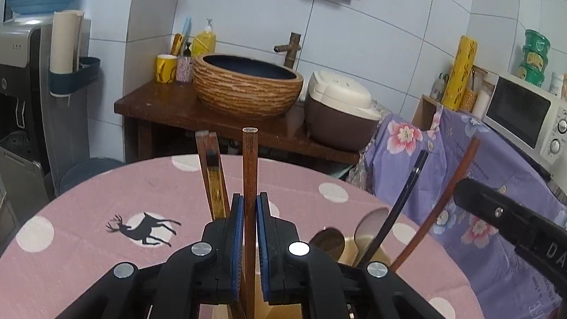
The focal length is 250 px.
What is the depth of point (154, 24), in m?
0.846
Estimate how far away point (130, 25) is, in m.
0.685
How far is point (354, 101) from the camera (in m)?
0.640
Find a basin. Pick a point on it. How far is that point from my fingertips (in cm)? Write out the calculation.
Where the fingertips would meet: pixel (249, 201), depth ≈ 13.1 cm
Basin: pixel (246, 87), depth ≈ 70.1 cm
Ahead = object depth - fingertip depth = 70.1 - 13.1 = 57.0 cm
Right of the fingertips ≈ -1.1 cm
Down from the fingertips ≈ -17.1 cm
Distance = √(ahead² + right² + down²) = √(57.0² + (-1.1)² + (-17.1)²) = 59.5 cm
